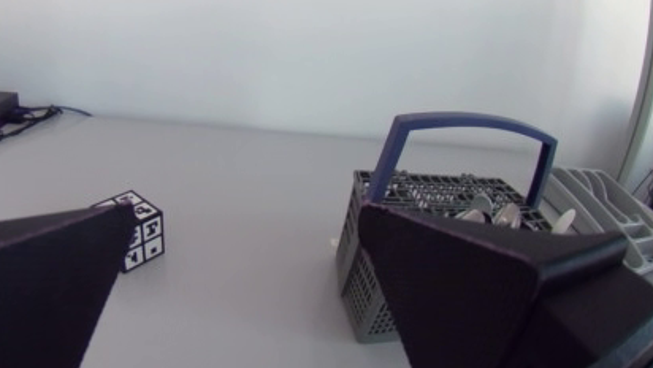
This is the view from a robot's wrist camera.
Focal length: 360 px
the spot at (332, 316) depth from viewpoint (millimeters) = 363
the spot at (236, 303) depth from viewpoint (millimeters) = 351
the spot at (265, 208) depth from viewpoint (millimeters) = 516
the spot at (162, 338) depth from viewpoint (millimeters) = 287
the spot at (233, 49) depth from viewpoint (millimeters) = 688
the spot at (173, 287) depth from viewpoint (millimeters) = 345
